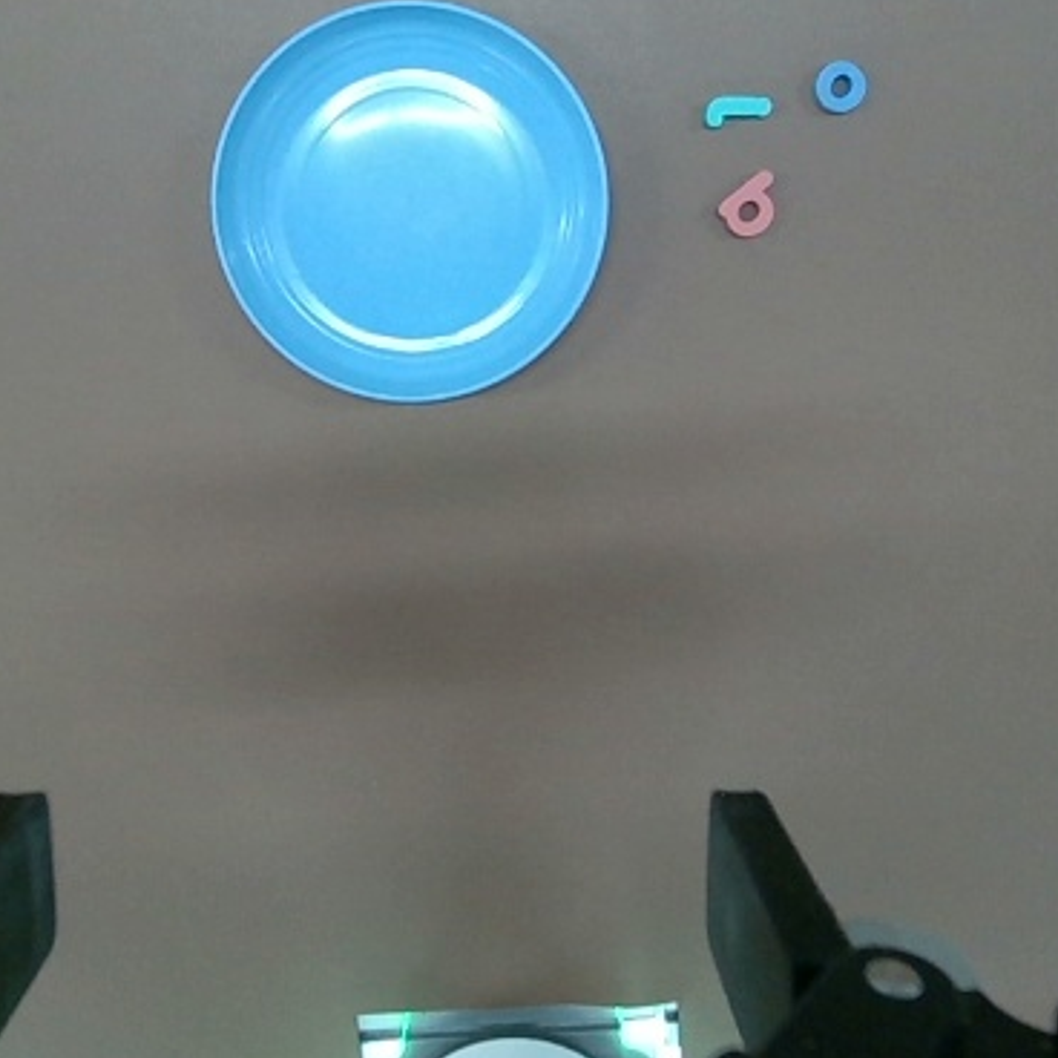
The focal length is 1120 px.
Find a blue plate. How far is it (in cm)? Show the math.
Position in the image: (409, 196)
Endpoints: (411, 1), (411, 403)
Size in pixels = 403 − 1 = 402 px
Actual size ≈ 20.0 cm
Distance = focal length × actual size ÷ size in pixels = 1120 × 20.0 ÷ 402 = 55.7 cm
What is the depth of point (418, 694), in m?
0.630
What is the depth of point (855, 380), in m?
0.590
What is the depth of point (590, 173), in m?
0.550
